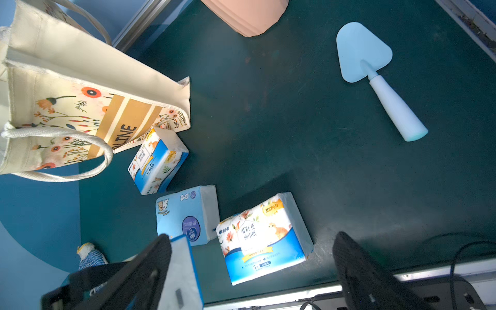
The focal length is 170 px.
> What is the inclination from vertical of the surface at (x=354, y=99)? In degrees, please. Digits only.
90
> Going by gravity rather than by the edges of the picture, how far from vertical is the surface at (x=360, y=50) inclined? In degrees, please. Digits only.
81
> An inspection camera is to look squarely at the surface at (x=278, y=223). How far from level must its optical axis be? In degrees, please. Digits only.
77
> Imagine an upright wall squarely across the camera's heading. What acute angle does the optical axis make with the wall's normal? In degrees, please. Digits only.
62
